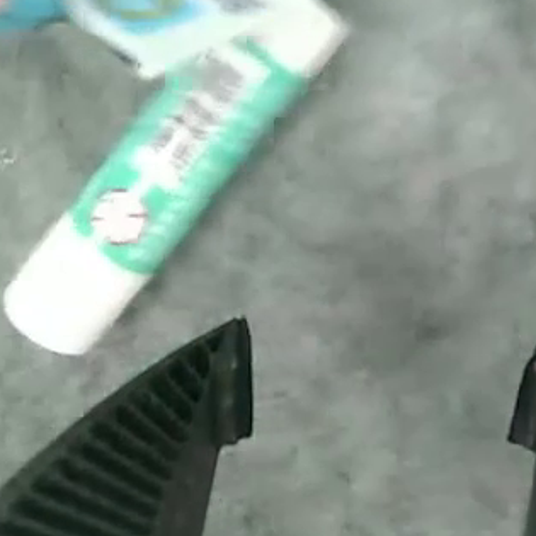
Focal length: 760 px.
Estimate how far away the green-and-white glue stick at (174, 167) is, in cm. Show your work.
Actual size ≈ 1.9 cm
Edge pixels: (128, 132), (212, 196)
Size in pixels = √((212 - 128)² + (196 - 132)²) = 106 px
Distance = focal length × actual size / size in pixels = 760 × 1.9 / 106 = 13.6 cm
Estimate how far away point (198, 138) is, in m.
0.137
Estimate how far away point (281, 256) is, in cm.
16.0
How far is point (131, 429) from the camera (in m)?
0.104
